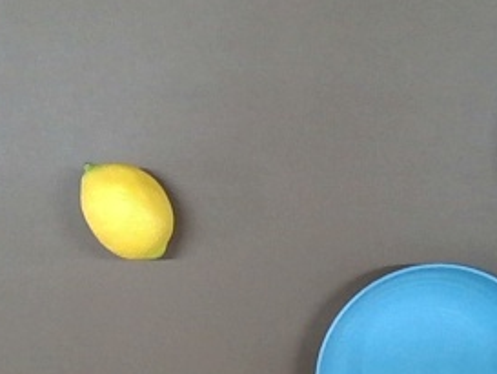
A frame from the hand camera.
[request] For the lemon, is its width over 200 millimeters? Reply YES or NO.
[reply] NO
[request] The lemon — depth?
[reply] 516 millimeters
